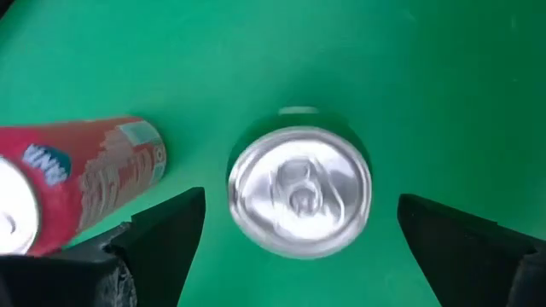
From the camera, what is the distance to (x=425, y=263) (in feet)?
0.290

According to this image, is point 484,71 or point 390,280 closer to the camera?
point 484,71

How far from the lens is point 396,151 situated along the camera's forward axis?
0.222 metres

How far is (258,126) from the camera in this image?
0.221 meters

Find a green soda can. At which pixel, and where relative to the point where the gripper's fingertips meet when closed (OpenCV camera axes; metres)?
(299,192), offset (-0.001, -0.006, -0.009)

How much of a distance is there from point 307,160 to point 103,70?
0.202 metres

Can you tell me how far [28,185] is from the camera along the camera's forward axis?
0.110 meters

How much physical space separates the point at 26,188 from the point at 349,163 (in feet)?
0.417

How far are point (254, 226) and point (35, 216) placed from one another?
9.1cm

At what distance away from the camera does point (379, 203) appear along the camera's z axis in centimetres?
23.1

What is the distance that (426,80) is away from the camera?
0.210 m

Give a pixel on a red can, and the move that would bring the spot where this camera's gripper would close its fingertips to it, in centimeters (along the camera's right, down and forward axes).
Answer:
(78, 182), offset (-10.3, -0.6, 1.9)

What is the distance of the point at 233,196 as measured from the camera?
104 mm

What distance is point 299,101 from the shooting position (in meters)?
0.217

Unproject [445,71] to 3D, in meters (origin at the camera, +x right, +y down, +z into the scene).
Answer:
(0.130, -0.065, 0.208)

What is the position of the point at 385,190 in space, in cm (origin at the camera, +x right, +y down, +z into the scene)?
(9.1, 2.9, 22.9)

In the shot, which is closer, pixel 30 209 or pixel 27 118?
pixel 30 209

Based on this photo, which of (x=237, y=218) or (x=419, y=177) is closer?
(x=237, y=218)
